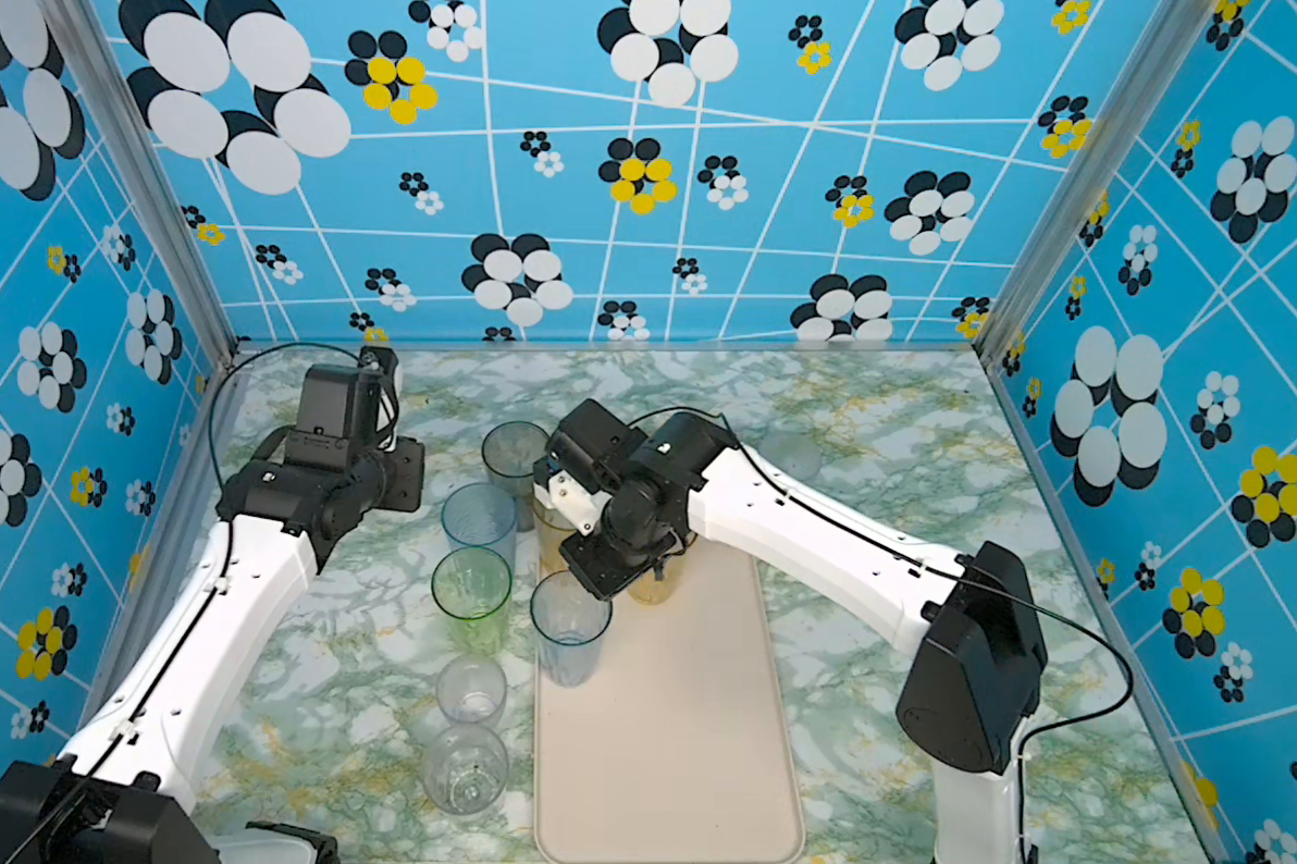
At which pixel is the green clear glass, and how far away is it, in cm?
(469, 581), 89.2 cm
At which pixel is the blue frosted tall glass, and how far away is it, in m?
(478, 514), 0.944 m
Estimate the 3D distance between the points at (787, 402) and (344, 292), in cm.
67.3
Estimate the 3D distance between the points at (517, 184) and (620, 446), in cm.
52.9
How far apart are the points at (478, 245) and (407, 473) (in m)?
0.496
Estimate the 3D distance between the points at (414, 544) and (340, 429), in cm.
43.9
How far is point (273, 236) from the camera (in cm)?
112.3
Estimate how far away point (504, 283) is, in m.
1.191
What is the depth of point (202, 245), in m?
1.130
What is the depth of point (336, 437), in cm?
60.4
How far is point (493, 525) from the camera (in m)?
0.966
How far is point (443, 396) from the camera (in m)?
1.173
